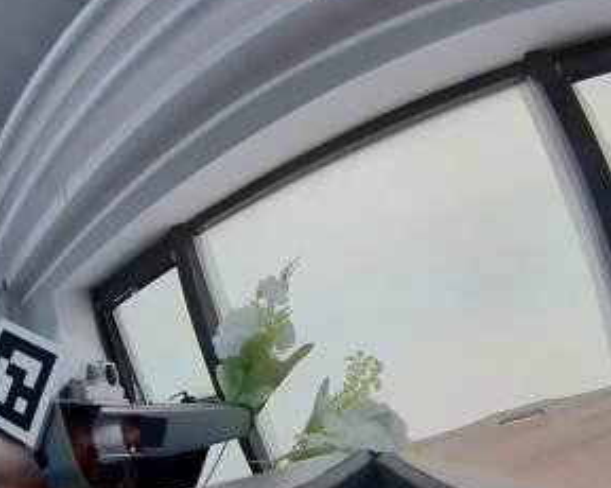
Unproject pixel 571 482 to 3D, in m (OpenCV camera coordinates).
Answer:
(0.424, 0.388, 0.317)

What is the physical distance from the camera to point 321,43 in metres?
0.969

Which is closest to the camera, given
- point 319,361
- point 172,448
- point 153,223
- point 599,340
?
point 172,448

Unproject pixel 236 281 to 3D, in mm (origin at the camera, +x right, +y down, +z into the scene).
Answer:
(-317, 165, 1478)

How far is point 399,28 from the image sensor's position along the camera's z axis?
0.859 m

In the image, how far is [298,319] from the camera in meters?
1.313

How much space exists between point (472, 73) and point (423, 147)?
1.044 feet

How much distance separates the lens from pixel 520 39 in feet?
2.628

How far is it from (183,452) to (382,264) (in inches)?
41.17

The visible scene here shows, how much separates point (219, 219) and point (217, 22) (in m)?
0.853

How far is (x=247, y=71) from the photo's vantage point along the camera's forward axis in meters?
1.085

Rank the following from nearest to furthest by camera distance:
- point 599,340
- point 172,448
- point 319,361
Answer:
1. point 172,448
2. point 599,340
3. point 319,361

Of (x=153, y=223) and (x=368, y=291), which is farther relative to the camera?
(x=153, y=223)

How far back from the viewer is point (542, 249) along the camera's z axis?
2.952ft

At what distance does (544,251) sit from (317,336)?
3.029ft

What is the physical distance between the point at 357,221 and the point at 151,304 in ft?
4.105

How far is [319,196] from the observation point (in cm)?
130.3

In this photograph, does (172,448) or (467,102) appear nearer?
(172,448)

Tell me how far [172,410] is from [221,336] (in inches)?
2.33

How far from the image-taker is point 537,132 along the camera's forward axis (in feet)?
3.057

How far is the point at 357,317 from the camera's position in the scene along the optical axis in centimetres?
119.1

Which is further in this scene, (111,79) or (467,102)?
(467,102)

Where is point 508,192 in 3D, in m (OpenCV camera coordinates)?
(0.687, -0.202, 0.969)
